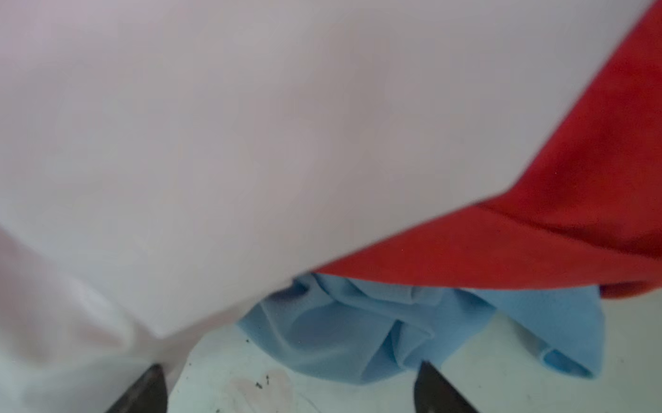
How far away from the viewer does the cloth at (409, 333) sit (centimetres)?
13.4 centimetres
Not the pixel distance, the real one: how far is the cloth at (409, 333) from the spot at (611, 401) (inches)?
4.2 inches
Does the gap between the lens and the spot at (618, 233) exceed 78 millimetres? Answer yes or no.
yes
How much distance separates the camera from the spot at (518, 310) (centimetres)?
14.0 centimetres
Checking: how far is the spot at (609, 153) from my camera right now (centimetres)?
10.4 centimetres
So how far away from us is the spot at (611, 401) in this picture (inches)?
6.5 inches
